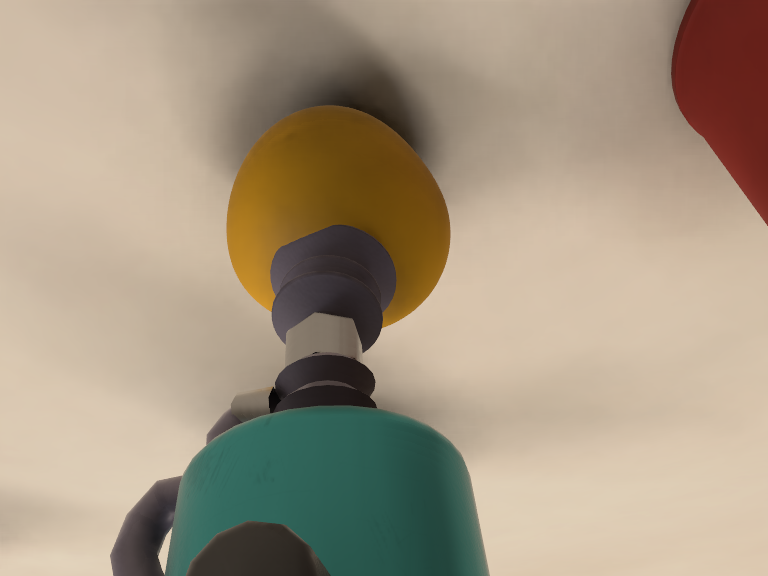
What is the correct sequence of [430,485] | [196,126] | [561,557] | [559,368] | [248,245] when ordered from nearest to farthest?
[430,485] < [248,245] < [196,126] < [559,368] < [561,557]

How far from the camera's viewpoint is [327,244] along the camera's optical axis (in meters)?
0.112

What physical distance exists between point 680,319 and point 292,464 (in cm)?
18.8

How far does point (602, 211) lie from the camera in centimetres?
17.2

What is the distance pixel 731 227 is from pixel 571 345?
0.219 ft

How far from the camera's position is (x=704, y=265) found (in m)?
0.193

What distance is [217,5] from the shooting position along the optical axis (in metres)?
0.121

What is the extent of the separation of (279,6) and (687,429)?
258 mm

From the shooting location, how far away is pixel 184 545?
0.067m

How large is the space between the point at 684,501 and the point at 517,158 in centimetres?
28.8

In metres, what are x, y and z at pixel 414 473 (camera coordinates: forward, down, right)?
(0.069, 0.021, 0.003)

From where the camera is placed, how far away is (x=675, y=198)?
170 millimetres

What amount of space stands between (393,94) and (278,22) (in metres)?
0.030

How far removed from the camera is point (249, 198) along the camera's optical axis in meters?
0.117

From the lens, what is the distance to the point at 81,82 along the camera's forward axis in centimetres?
13.1

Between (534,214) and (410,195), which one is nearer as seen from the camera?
(410,195)

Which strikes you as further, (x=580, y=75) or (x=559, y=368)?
(x=559, y=368)

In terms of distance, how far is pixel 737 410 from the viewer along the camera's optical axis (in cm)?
27.1

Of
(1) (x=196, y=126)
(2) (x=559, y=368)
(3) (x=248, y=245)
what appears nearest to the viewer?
(3) (x=248, y=245)

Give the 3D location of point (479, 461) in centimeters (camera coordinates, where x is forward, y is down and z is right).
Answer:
(29.0, 8.3, 4.6)

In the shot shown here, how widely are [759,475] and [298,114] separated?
1.098 ft

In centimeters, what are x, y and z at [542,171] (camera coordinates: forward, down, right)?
(15.9, -3.1, 4.2)

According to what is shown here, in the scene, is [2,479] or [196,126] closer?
[196,126]
